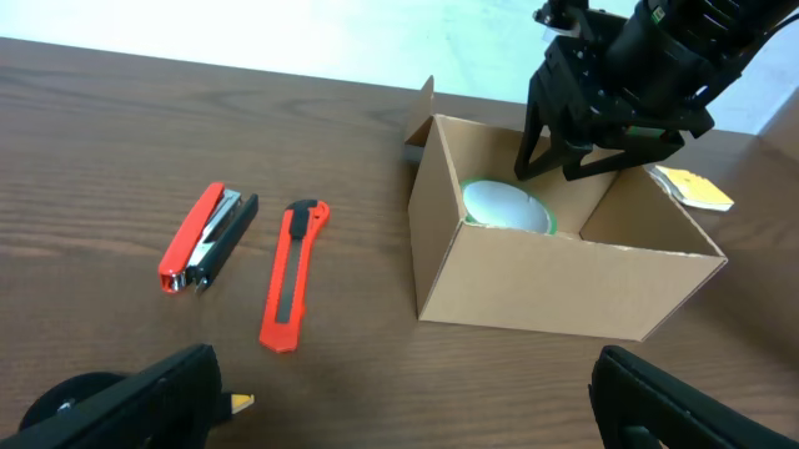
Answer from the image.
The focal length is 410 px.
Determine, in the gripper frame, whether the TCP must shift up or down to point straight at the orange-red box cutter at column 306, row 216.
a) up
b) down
b
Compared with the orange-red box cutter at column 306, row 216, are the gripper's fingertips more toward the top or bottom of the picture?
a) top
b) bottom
b
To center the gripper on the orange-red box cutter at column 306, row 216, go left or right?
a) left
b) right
a
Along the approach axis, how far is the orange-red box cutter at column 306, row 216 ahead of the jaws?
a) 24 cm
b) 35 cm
a
